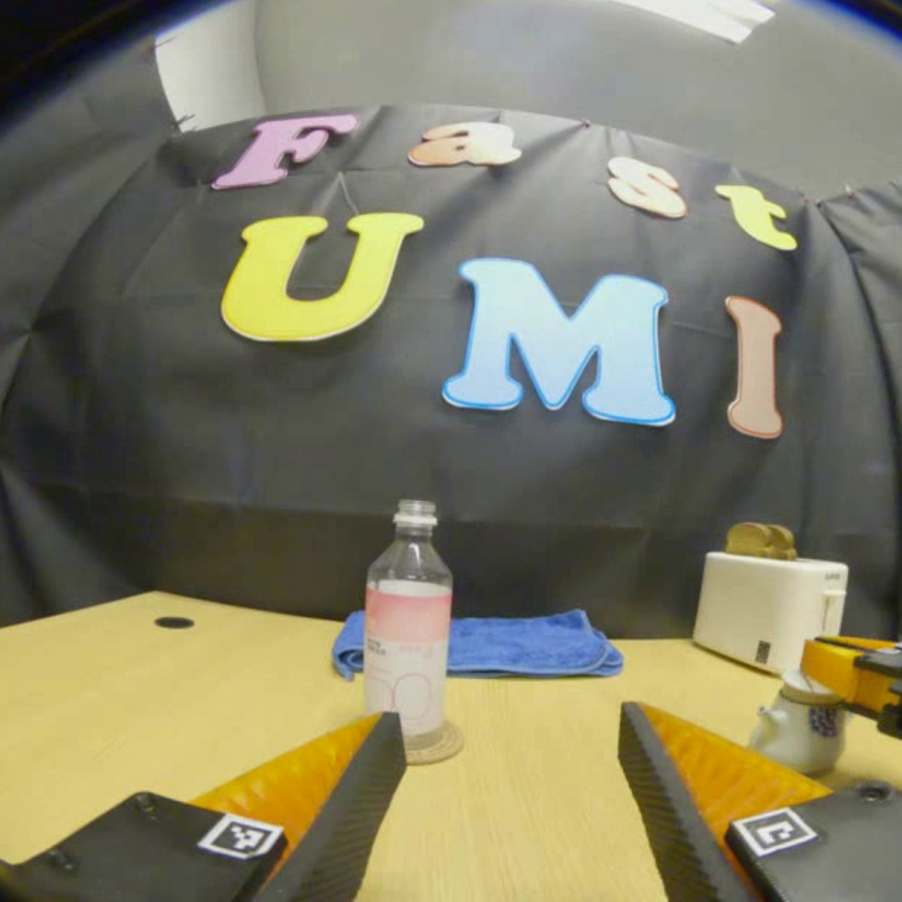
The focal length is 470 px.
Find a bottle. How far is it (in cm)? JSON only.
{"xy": [407, 629], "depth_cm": 30.8}
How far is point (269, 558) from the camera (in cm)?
66.5
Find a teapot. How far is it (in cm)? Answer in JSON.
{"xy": [794, 721], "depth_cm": 25.9}
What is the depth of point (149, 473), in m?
0.631
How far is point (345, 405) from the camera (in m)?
0.674
